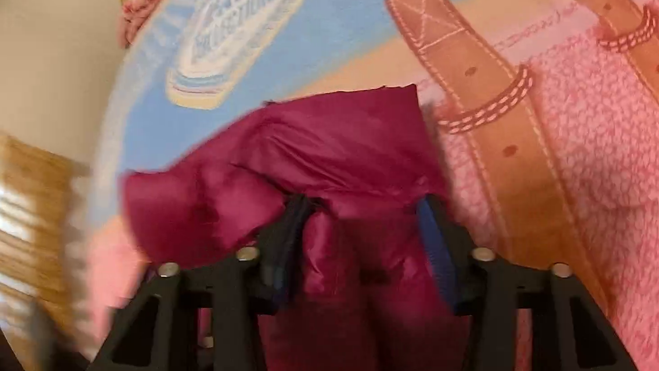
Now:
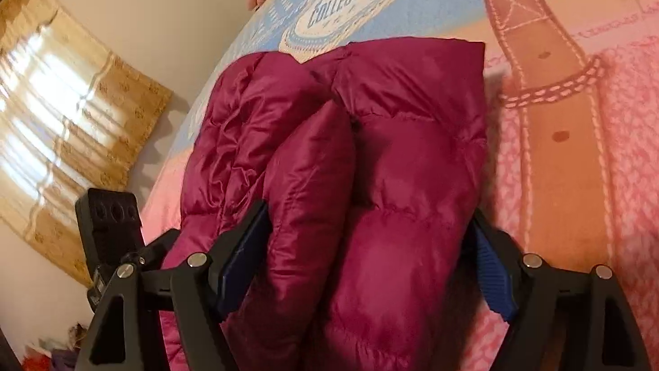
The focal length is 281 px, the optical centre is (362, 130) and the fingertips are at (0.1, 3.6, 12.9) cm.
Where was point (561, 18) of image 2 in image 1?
[478, 28]
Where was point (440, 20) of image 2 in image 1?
[347, 43]
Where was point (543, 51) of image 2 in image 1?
[469, 67]
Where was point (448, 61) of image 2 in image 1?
[385, 111]
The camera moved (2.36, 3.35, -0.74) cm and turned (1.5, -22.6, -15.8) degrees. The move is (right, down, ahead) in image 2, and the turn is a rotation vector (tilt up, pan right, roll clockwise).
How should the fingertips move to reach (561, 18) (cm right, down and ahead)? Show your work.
In image 1: (478, 28)
Lens distortion: too large to triangulate
Depth by eye ≈ 11.5 cm
Right of the camera ≈ 10.8 cm
Down from the camera ≈ -6.1 cm
Offset = (right, down, depth) - fingertips = (10.8, -6.1, 11.5) - (0.1, 3.6, 12.9) = (10.7, -9.7, -1.4) cm
Between the fingers? no
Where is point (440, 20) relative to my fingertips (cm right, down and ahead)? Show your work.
In image 1: (347, 43)
Lens distortion: too large to triangulate
Depth by eye ≈ 18.8 cm
Right of the camera ≈ 5.7 cm
Down from the camera ≈ -7.9 cm
Offset = (right, down, depth) - fingertips = (5.7, -7.9, 18.8) - (0.1, 3.6, 12.9) = (5.6, -11.5, 5.9) cm
Between the fingers? no
